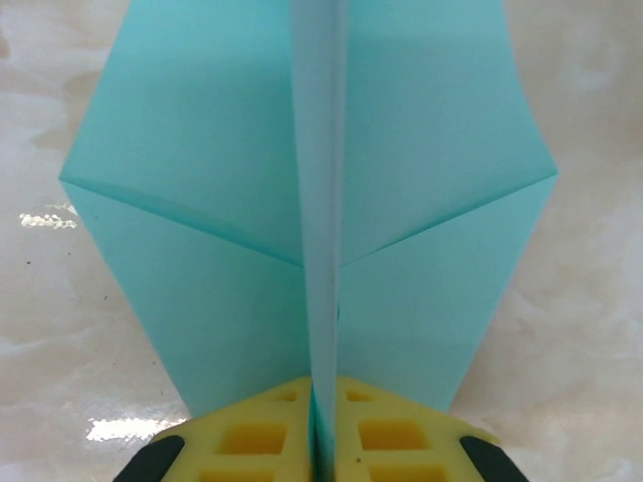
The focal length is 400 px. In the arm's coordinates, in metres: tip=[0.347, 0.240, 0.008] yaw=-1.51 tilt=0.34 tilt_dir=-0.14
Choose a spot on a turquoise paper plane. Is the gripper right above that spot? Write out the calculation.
Turquoise paper plane: pixel (421, 201)
Spot straight below the gripper: (323, 389)
Gap right in the image ≈ 0.022 m
Gap up in the image ≈ 0.045 m
Image right, in the arm's axes = (cos(yaw), sin(yaw)) = (cos(-1.51), sin(-1.51)) = (0.061, -0.998)
Image up, in the arm's axes = (-sin(yaw), cos(yaw)) = (0.998, 0.061)
Move = gap right × image right + gap up × image up = 0.022 × (0.061, -0.998) + 0.045 × (0.998, 0.061) = (0.046, -0.019) m
New position = tip + move = (0.347, 0.240) + (0.046, -0.019) = (0.393, 0.221) m
Distance to move = √(0.046² + (-0.019)²) = 0.050 m
Lined up (within 0.02 m)? 0.050 ≥ 0.02, so no
